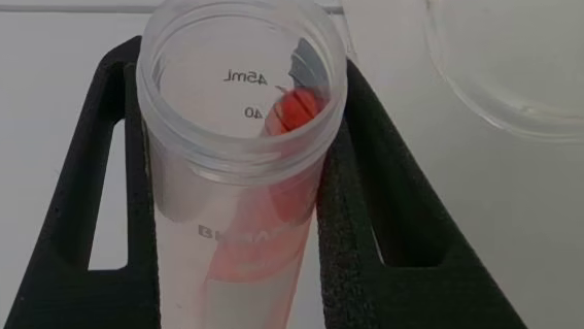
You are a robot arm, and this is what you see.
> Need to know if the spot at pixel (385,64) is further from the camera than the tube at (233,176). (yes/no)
yes
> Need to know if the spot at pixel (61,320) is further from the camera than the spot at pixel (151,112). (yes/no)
no
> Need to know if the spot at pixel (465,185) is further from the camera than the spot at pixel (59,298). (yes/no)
yes
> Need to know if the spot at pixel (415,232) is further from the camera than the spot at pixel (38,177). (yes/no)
no
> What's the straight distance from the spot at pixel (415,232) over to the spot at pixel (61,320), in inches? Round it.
2 inches
